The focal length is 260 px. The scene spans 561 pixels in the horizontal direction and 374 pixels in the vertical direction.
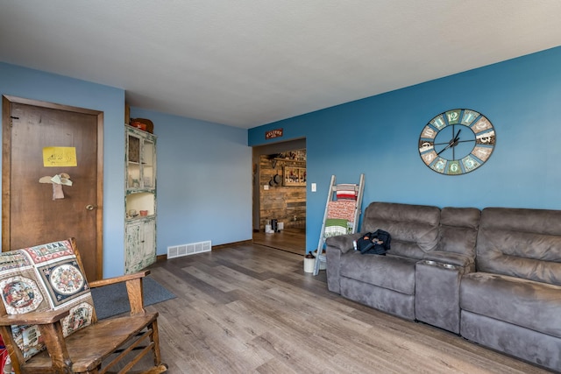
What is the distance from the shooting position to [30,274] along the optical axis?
1606mm

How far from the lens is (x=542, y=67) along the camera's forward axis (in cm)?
255

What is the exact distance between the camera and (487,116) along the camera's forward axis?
2.84 meters

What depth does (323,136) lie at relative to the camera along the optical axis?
14.6 ft

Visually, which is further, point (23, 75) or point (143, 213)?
point (143, 213)

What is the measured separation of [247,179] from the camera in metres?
5.91

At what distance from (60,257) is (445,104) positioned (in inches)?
159

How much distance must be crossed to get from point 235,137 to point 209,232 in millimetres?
2122

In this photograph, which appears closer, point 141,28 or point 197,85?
point 141,28

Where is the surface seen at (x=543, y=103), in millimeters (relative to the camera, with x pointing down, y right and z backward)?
(-817, 2575, -2551)

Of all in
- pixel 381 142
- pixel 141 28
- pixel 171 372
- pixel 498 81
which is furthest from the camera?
pixel 381 142

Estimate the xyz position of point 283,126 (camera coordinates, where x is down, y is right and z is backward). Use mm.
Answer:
(-1189, 60, -5113)

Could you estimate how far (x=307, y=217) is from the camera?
186 inches

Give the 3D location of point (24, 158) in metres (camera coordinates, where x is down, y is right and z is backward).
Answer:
(-0.32, -2.82, -2.87)

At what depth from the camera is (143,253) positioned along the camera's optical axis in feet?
13.4

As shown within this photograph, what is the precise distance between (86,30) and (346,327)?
11.3 feet

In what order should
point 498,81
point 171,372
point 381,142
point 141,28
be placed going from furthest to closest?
point 381,142 → point 498,81 → point 141,28 → point 171,372

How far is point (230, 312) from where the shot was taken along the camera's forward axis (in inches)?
105

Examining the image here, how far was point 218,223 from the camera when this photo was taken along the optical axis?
543 centimetres

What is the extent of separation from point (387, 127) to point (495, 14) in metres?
1.75

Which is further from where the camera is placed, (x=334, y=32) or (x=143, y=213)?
(x=143, y=213)

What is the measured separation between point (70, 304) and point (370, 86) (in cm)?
374

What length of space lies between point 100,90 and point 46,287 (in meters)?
2.69
